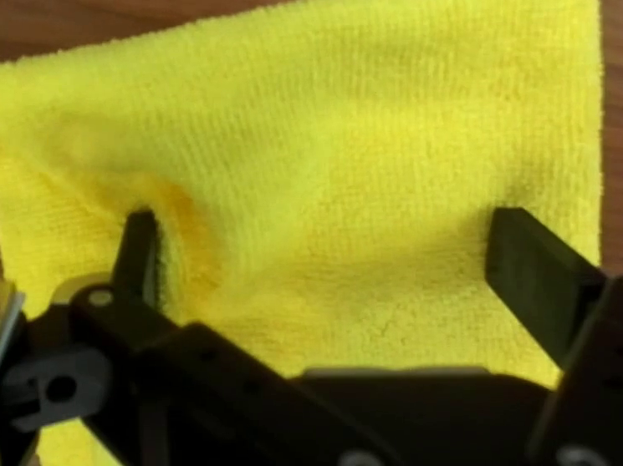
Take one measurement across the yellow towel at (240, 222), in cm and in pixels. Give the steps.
Real span ≈ 15.3 cm
Opposite edges: (3, 263), (599, 162)
Span in pixels = √((599 - 3)² + (263 - 162)²) = 604 px
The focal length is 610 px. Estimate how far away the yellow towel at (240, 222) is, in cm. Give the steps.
Depth = focal length · real span / span in pixels = 610 · 15.3 / 604 = 15.5 cm
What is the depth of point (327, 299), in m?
0.162
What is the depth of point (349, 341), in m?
0.166
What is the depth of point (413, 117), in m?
0.152
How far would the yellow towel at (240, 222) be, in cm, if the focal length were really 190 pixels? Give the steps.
Depth = focal length · real span / span in pixels = 190 · 15.3 / 604 = 4.8 cm
